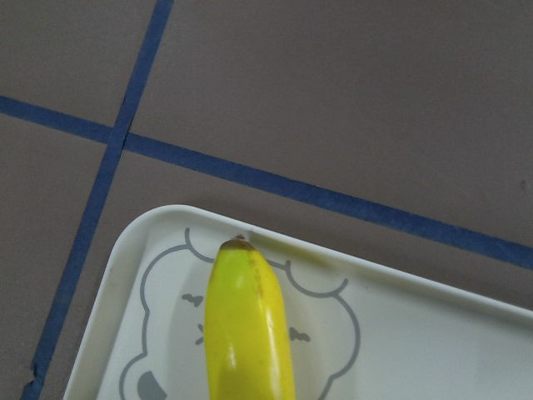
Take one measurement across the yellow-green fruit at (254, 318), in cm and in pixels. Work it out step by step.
Real span ≈ 3.5 cm
Endpoints: (204, 324), (285, 316)
Apparent span = √((285 - 204)² + (324 - 316)²) = 81 px
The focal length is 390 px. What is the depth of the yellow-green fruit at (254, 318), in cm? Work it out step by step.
Distance from the camera = focal length · real span / apparent span = 390 · 3.5 / 81 = 16.9 cm
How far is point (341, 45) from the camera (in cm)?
20.1
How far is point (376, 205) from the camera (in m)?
0.190
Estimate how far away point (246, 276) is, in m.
0.165
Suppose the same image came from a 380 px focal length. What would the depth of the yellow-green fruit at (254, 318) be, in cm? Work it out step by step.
Distance from the camera = focal length · real span / apparent span = 380 · 3.5 / 81 = 16.4 cm
